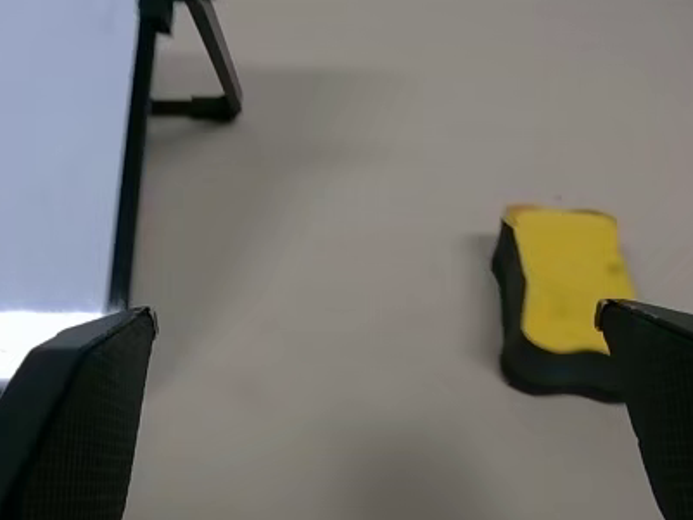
(1) Distance of the surface at <472, 482> from the lens? Report lengths in cm. Roughly is fine.
Solution: 17 cm
(2) Pick the farther one: the surface at <14, 425> or the surface at <220, 287>.
Solution: The surface at <220, 287>
(3) Check if the surface at <263, 303> is closer to camera than the surface at <45, 462>. (Y/N)
Solution: N
(4) If you measured from the camera, would the surface at <28, 126> or the surface at <489, 230> be closer?
Solution: The surface at <28, 126>
(5) The surface at <472, 482> and the surface at <14, 425>: distance? Report lengths in cm. Roughly is fine.
Solution: 13 cm
(6) What's the distance between the surface at <489, 230> and the surface at <263, 303>? Report lengths in cm. Roughly is fine.
Solution: 9 cm
(7) dist the surface at <45, 462> to the surface at <220, 287>? Report lengths in cm. Roughly is fine.
Solution: 16 cm
